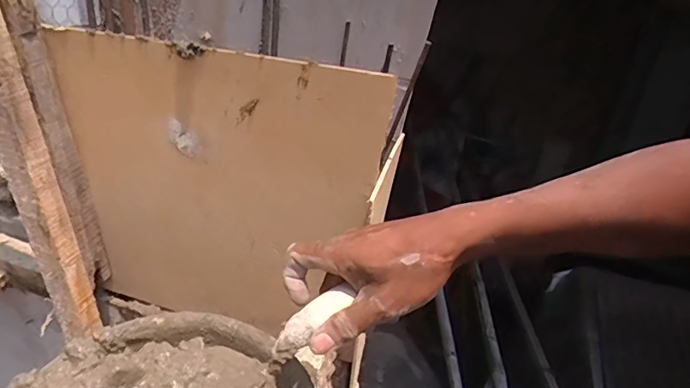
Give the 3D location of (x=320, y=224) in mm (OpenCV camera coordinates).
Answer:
(-32, 39, 642)

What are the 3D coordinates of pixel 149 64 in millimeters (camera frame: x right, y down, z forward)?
(-230, -152, 582)

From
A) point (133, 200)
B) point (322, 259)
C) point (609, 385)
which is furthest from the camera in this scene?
point (609, 385)

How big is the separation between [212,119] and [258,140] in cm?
6.1

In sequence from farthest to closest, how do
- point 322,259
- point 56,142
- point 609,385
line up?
point 609,385, point 56,142, point 322,259

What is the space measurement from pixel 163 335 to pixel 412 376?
1.828 m

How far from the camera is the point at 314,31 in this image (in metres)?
0.643

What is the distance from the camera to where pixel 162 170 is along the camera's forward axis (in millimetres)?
667

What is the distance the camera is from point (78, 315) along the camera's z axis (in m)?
0.757

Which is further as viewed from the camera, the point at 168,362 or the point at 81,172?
the point at 81,172

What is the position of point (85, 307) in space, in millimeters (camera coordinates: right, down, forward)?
(-396, 173, 760)

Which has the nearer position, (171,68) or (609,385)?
(171,68)

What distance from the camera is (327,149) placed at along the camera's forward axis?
58.1 cm

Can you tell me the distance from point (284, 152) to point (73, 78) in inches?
11.31

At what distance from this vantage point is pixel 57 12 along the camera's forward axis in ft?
2.007

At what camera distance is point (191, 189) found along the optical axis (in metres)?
0.669

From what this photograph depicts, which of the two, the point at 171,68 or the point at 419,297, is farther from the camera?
the point at 171,68

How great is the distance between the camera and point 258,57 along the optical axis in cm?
53.6

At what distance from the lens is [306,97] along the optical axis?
547 mm

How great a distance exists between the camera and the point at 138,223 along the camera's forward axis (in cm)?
74.2

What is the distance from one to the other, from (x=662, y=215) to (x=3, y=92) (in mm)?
664

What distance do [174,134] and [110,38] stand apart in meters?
0.130

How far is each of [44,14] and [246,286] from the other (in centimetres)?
44.0
